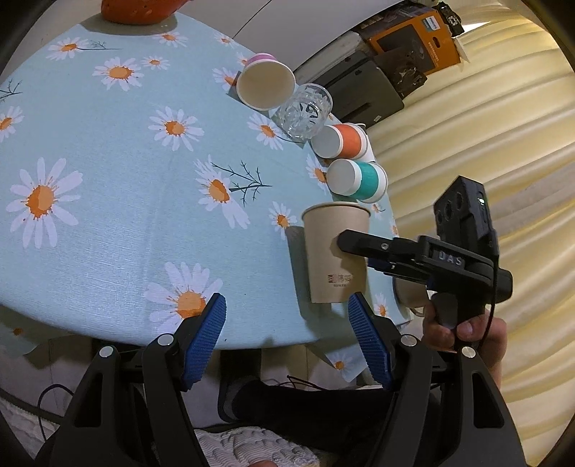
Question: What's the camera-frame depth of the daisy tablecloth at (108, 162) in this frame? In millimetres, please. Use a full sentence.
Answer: Seen from the camera, the daisy tablecloth at (108, 162) lies at a depth of 114 millimetres.

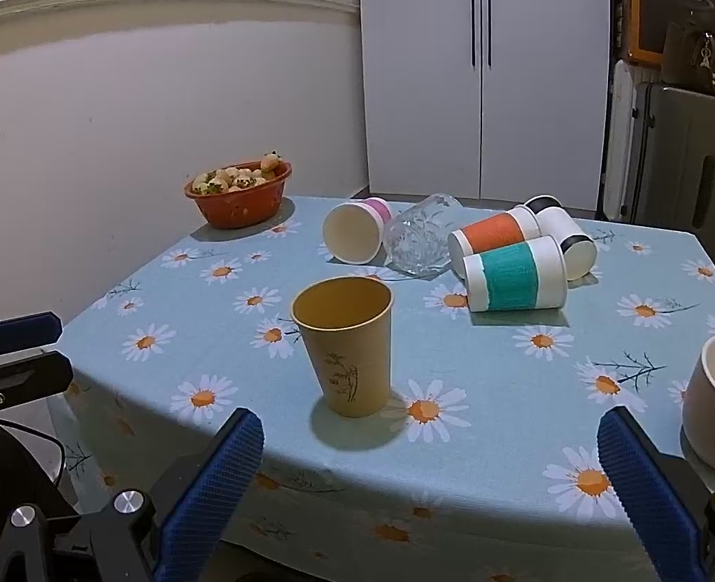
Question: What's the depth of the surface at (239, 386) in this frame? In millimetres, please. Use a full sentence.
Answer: Seen from the camera, the surface at (239, 386) lies at a depth of 356 millimetres.

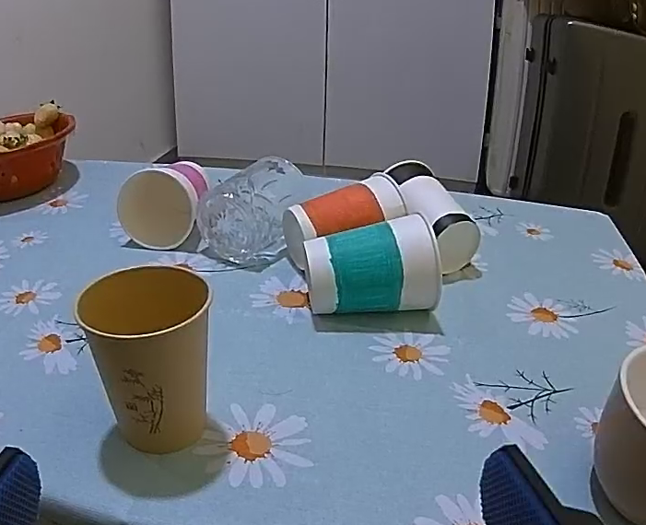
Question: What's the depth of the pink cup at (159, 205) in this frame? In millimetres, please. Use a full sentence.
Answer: Seen from the camera, the pink cup at (159, 205) lies at a depth of 487 millimetres.

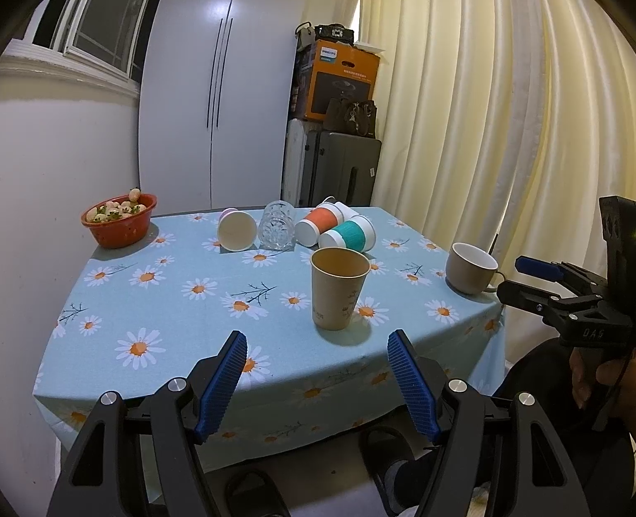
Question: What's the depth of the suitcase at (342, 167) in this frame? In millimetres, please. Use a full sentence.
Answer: Seen from the camera, the suitcase at (342, 167) lies at a depth of 1345 millimetres.

